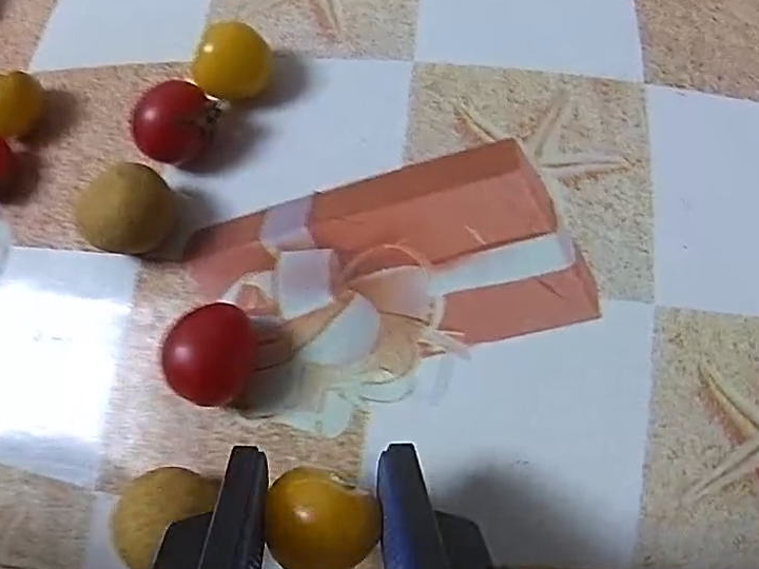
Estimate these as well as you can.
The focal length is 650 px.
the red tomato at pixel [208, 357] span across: 21 millimeters
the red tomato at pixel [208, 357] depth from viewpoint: 142 millimeters
